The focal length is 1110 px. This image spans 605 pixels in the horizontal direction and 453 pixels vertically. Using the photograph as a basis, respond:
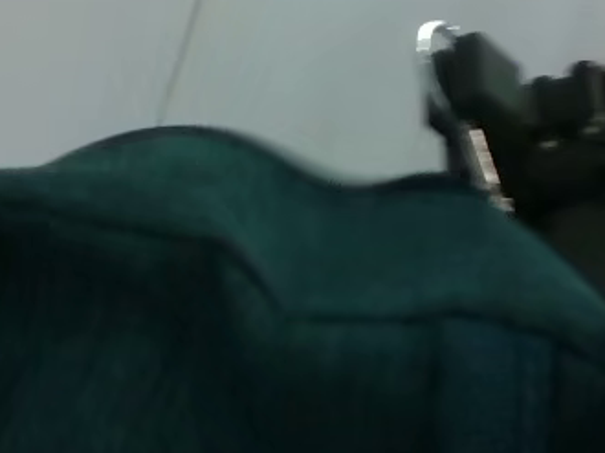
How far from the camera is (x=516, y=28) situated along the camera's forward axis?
0.98 metres

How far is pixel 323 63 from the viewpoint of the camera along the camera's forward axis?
74.9cm

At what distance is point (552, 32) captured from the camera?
1.06m

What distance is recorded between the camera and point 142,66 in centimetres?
59.9

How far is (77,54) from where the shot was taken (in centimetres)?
55.7
